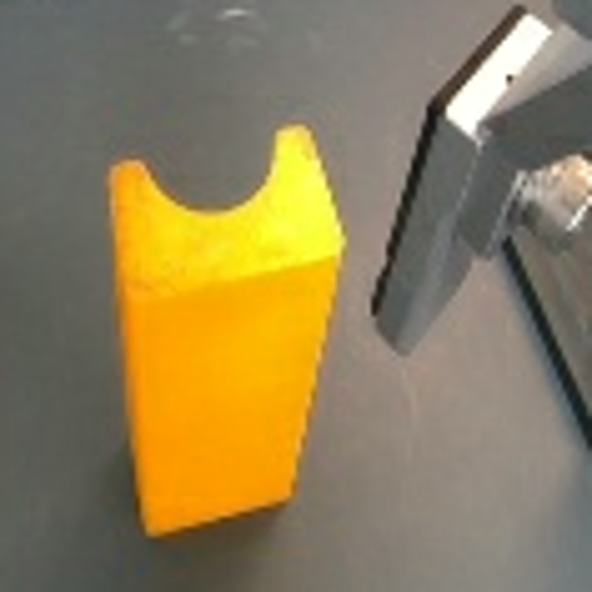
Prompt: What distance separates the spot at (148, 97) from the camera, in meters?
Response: Maybe 0.322 m.

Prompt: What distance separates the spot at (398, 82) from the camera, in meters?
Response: Maybe 0.342 m.

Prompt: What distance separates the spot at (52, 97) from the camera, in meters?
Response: Maybe 0.316 m.

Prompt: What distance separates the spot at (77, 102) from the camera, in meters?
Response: Maybe 0.317 m.

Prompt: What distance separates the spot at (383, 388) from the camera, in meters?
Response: Maybe 0.277 m.

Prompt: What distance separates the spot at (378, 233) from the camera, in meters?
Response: Maybe 0.306 m.

